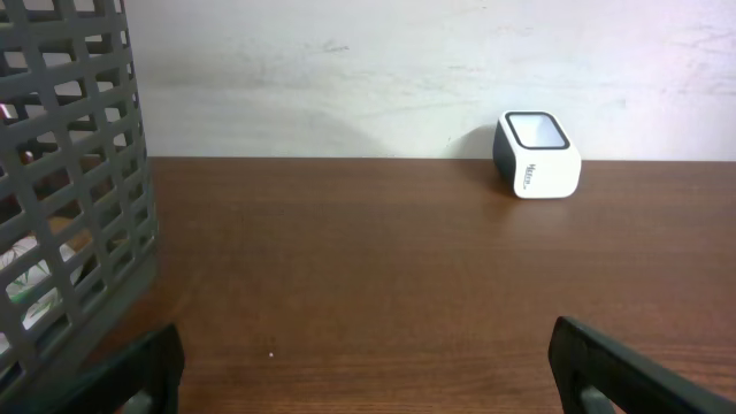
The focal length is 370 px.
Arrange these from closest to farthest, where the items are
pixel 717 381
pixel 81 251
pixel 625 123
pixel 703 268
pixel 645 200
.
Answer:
pixel 81 251 → pixel 717 381 → pixel 703 268 → pixel 645 200 → pixel 625 123

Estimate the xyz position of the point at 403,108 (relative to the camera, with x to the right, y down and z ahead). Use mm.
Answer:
(52, -157, 592)

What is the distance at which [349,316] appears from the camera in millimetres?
324

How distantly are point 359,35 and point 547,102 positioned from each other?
0.31 m

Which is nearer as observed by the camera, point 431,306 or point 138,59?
point 431,306

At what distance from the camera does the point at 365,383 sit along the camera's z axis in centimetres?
26.8

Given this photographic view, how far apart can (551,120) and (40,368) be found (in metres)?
0.61

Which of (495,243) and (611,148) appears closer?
(495,243)

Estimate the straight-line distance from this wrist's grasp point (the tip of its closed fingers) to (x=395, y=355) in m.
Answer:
0.21

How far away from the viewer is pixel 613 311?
0.33m

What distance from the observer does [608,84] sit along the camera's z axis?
0.57m

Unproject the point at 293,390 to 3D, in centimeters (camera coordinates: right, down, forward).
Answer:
(-5.4, 12.9, 26.3)

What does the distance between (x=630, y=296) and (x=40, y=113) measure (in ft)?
1.55

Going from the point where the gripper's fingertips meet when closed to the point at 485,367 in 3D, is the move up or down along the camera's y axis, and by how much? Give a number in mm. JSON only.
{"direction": "down", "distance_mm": 87}

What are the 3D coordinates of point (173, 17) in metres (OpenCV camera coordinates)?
(-0.281, -0.271, 0.528)

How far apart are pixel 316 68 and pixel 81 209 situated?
39.6cm

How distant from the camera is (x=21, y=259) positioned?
0.656 ft

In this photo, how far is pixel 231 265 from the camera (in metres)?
0.38

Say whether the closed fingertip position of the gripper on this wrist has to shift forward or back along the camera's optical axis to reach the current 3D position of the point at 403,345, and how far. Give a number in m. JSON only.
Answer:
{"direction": "forward", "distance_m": 0.202}

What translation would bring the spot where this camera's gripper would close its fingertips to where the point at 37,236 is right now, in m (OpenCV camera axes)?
(-0.187, -0.018, 0.113)

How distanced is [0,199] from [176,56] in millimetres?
442

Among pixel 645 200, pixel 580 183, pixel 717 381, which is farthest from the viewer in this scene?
pixel 580 183

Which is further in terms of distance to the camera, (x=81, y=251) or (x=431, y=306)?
(x=431, y=306)

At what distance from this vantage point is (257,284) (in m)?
0.36

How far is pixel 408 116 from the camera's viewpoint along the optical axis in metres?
0.60

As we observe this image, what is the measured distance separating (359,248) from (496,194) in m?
0.23

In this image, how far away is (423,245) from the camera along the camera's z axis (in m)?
0.41
